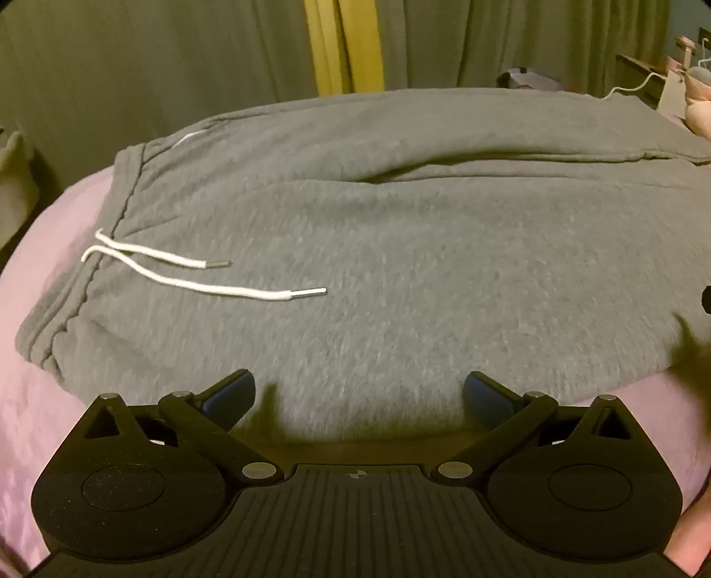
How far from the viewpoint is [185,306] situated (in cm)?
23.3

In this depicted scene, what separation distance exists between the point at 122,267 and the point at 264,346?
19.1 cm

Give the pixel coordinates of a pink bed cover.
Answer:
[40, 400]

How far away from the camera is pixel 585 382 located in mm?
179

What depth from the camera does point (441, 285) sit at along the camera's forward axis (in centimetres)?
23.6

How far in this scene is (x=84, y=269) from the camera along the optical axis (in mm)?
278

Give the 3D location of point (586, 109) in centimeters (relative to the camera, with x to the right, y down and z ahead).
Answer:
(35.9, -29.3, 36.5)

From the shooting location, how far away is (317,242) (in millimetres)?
262

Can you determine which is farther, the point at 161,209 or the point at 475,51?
the point at 475,51

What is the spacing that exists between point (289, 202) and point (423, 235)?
119mm

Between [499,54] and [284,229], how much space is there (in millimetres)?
1236

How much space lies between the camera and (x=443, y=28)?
0.833 meters

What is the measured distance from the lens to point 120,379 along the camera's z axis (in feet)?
0.666

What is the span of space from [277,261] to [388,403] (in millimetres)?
134

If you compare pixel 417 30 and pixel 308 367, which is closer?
pixel 308 367

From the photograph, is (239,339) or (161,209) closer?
(239,339)

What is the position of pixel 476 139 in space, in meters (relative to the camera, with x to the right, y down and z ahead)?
(0.130, -0.171, 0.316)

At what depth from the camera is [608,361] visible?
0.183 meters
